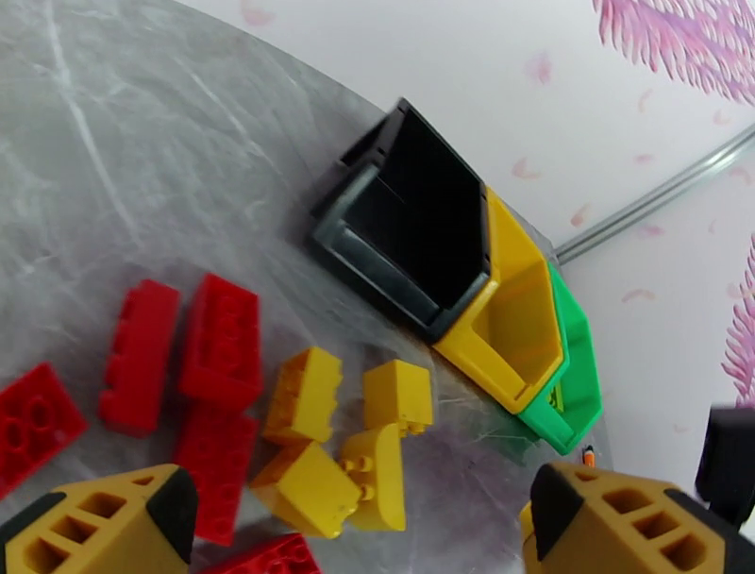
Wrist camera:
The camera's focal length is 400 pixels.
> Which side of the image would the black bin near (399,229) move toward on its way to the yellow bin near (520,324), the left or the right?
Right.
> in this photo, which way does the yellow lego near (371,455) have to slide to end up at the yellow bin near (520,324): right or left?
Right.
> Given the yellow bin near (520,324), is the yellow brick near (305,489) down or up from it in the picture?
Down.
> The yellow brick near (305,489) is where the yellow bin near (520,324) has to end up. Which way does it move, left or right?
Left.
